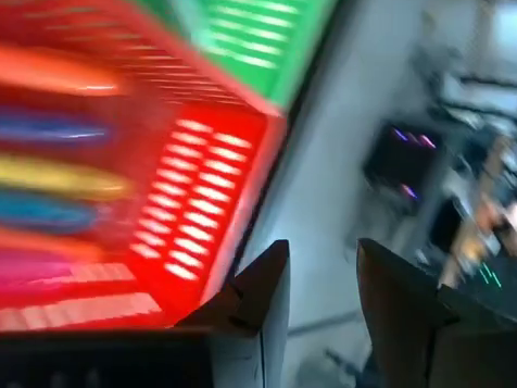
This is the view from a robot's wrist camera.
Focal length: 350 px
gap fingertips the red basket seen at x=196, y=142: 103 mm
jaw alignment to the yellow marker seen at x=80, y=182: Left 100 mm; up 9 mm
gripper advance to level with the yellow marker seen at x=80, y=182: 43 mm
